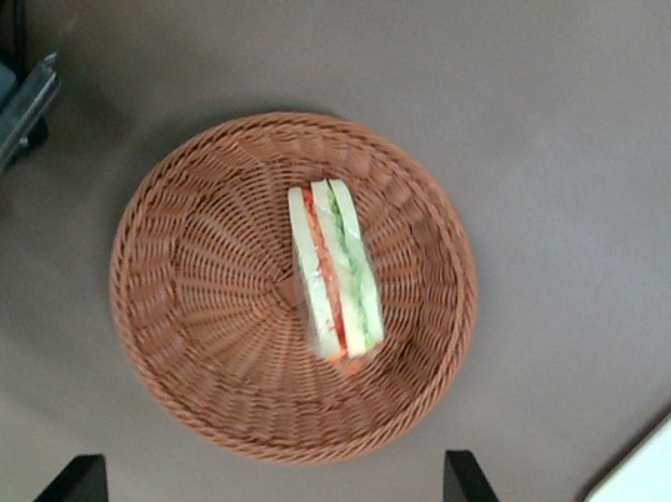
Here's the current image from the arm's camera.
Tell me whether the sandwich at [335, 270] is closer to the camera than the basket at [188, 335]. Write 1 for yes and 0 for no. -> 1
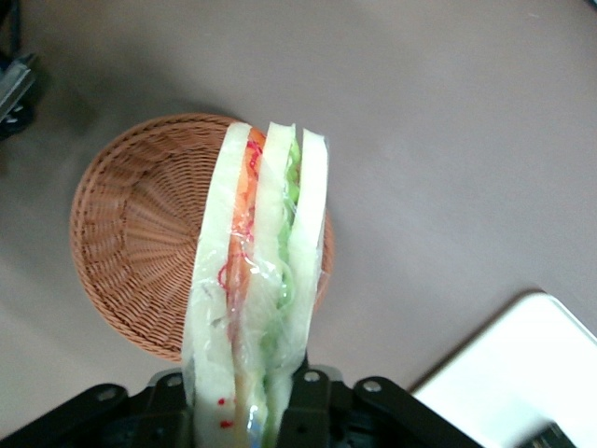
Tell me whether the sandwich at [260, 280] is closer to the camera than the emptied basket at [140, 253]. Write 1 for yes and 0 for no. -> 1
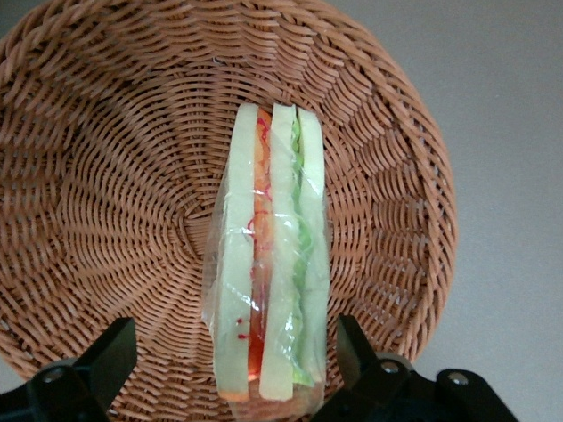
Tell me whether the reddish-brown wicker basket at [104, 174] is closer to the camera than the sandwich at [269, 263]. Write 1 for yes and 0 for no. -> 0
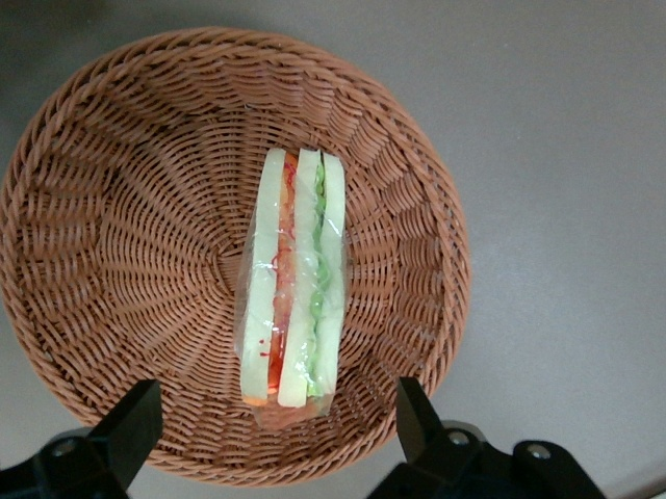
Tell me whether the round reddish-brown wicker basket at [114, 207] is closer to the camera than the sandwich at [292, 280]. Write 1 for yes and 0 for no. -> 0
